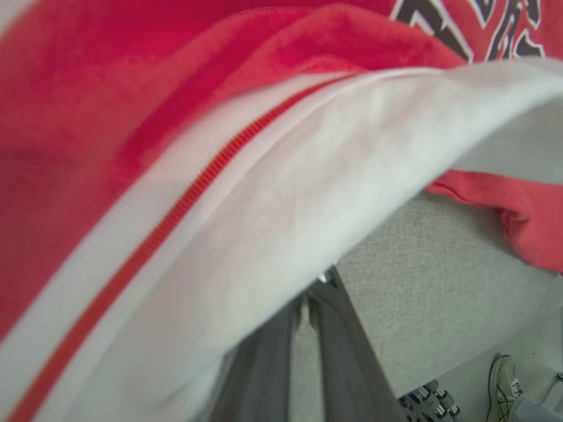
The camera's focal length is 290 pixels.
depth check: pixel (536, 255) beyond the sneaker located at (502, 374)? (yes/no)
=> no
